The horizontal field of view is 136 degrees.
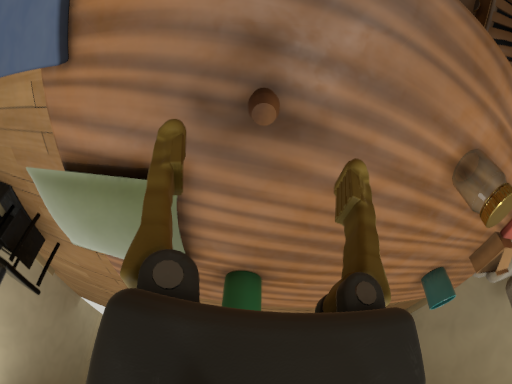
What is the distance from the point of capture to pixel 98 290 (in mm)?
2057

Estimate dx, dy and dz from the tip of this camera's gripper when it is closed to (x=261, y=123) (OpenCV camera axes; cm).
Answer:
(-0.3, -2.7, 1.9)

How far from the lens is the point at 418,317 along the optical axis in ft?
6.99

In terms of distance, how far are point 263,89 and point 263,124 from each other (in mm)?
32

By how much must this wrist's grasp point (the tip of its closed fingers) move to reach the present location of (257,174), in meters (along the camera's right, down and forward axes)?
(-0.005, 0.004, 0.099)

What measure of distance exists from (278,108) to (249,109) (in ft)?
0.07

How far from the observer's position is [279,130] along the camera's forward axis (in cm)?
19.7

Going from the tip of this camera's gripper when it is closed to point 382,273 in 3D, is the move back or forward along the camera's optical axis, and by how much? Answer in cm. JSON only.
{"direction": "back", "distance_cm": 6.2}

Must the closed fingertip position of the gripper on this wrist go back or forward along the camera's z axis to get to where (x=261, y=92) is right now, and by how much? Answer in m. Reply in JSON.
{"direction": "forward", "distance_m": 0.019}

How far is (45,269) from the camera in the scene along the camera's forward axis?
1.10 meters

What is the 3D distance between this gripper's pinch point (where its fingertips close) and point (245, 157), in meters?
0.09

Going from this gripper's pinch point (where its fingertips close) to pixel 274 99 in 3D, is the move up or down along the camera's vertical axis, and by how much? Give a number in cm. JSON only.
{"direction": "up", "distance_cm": 4.5}

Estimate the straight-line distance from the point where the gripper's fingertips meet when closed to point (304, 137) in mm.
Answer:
83

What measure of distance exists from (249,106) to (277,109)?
0.069 feet

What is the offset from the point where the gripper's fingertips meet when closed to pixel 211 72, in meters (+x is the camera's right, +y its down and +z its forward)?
(-0.044, -0.078, 0.027)

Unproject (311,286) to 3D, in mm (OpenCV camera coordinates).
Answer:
(121, 205, 428)

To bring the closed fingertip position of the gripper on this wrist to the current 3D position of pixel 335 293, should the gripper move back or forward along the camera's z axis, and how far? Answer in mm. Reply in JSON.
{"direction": "back", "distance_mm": 65}

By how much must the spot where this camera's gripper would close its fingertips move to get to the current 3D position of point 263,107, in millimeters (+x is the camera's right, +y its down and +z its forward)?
(-2, -37, 11)

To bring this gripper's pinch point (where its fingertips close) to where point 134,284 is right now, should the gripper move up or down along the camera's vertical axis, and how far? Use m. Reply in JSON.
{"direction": "down", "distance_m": 0.052}

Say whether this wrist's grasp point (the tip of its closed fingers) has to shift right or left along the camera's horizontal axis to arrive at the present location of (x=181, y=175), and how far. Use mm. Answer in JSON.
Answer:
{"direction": "left", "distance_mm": 42}
